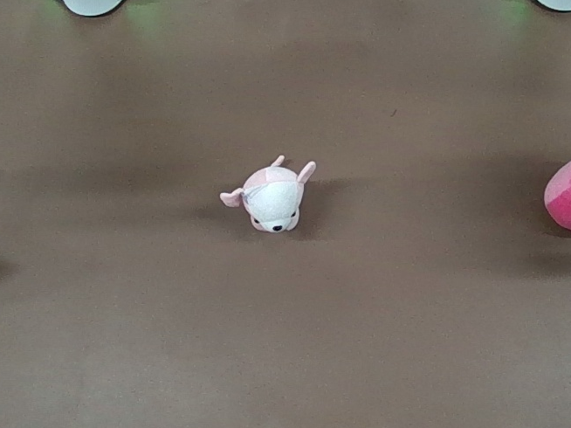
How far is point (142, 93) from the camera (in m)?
1.22
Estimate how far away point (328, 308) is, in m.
1.06
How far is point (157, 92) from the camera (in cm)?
122.1
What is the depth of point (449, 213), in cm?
111.4
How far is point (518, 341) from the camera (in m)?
1.03
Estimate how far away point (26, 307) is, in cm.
106.5
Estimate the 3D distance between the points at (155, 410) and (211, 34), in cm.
77.5
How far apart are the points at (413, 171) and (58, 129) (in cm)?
73.5
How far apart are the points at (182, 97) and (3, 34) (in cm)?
44.5
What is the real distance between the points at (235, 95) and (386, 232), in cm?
43.3
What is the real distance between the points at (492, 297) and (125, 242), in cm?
70.1
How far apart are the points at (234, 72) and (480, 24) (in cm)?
55.0
